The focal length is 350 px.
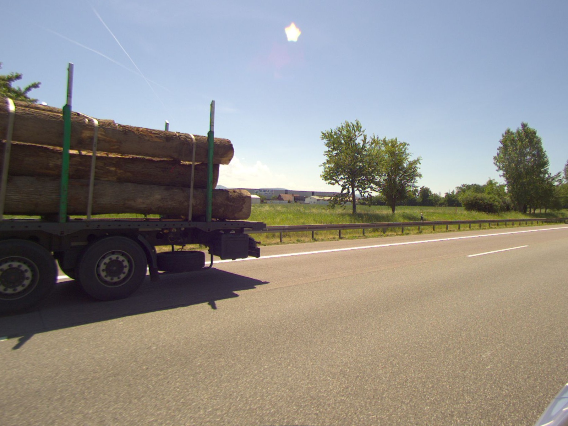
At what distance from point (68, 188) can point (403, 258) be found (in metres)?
8.66

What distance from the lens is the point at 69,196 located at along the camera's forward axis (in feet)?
18.0

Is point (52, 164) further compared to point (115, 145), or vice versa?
point (115, 145)

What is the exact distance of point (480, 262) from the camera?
9.76 meters

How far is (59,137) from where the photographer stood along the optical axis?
545 centimetres

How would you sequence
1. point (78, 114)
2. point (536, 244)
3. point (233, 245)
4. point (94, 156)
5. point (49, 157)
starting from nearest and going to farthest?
point (49, 157) → point (94, 156) → point (78, 114) → point (233, 245) → point (536, 244)

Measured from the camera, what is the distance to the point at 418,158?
31814mm

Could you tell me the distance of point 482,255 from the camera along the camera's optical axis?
11214 mm

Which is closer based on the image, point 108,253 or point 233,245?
point 108,253

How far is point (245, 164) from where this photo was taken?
782 cm

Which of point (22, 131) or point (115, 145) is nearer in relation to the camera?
point (22, 131)

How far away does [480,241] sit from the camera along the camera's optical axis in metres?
16.1

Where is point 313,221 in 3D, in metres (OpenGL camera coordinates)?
(1.79, -0.49, -20.84)

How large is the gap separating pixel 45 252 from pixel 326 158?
20.6 m

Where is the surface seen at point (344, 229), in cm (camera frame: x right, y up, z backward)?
(370, -100, -2151)

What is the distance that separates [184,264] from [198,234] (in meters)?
0.73

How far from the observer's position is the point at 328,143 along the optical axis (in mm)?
28292

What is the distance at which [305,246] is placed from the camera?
13.9m

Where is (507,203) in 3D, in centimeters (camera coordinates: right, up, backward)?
(3265, 133, -5033)

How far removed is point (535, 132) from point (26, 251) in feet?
199

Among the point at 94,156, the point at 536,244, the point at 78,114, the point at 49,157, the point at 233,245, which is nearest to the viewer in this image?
the point at 49,157

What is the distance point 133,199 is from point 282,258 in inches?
208

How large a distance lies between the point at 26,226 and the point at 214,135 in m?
3.48
